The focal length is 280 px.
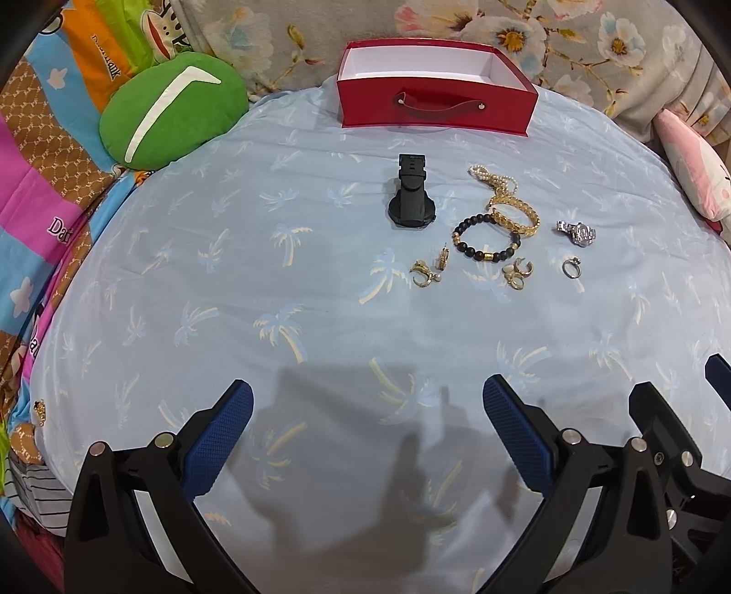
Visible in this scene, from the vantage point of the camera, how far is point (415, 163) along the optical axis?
0.25 metres

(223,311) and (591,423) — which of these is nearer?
(591,423)

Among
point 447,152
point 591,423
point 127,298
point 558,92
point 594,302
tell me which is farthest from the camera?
point 558,92

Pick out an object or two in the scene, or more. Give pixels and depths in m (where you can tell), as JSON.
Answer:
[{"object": "gold bracelet", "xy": [513, 214]}, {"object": "black watch", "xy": [411, 203], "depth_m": 0.246}, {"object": "ring", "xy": [570, 270]}, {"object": "green cushion", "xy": [171, 107], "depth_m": 0.382}, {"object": "open red box", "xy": [434, 107], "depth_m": 0.360}, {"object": "silver watch", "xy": [576, 233], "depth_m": 0.229}]

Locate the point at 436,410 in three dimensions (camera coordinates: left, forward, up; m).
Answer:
(-0.045, 0.163, -0.071)

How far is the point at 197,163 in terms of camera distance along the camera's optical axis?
40.8cm

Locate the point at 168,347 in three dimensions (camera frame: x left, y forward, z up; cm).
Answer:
(17.4, 20.2, -4.5)

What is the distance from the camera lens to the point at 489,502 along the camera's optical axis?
4.89 inches

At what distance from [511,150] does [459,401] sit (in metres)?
0.38

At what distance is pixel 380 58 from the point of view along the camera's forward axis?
1.497 ft

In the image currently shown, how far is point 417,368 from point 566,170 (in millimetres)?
388

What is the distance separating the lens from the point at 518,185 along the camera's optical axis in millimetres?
289

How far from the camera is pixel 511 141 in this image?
0.36m

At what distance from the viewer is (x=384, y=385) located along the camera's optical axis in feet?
0.58

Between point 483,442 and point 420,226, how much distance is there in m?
0.19

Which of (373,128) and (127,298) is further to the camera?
(373,128)

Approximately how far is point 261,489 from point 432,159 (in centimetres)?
38.6

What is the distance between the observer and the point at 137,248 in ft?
0.94
